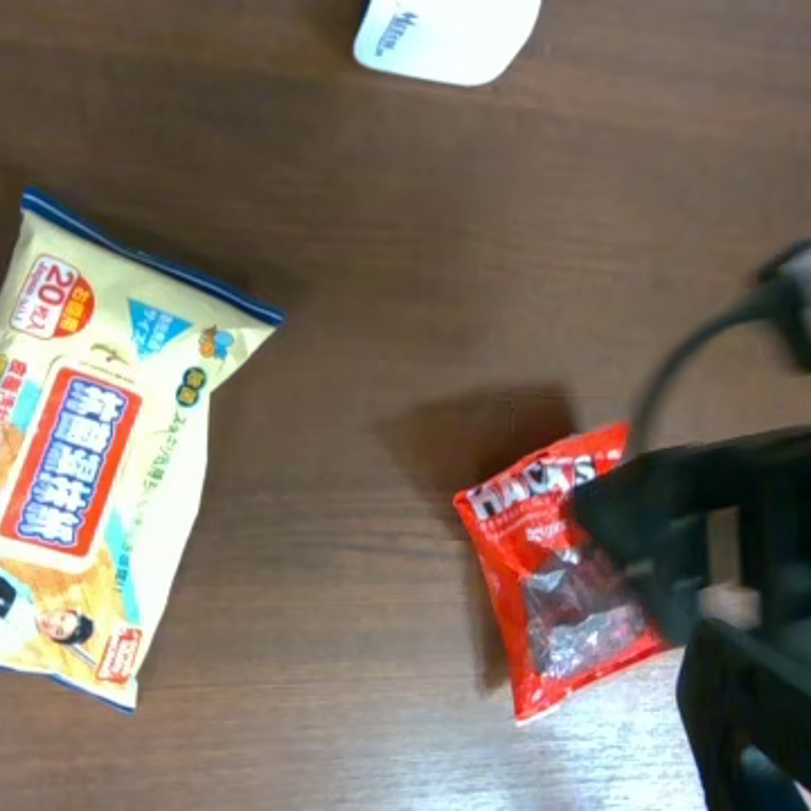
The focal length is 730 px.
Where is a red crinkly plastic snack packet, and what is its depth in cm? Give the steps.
Location: (577, 629)
Edges: (536, 451), (601, 676)
Size in the image = sqrt((601 - 536)**2 + (676 - 451)**2) = 234 px
Actual size ~ 13.1 cm
Distance from the camera = focal length * actual size / size in the image = 730 * 13.1 / 234 = 40.9 cm
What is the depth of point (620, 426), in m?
0.422
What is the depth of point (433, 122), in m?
0.431
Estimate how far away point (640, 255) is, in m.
0.464
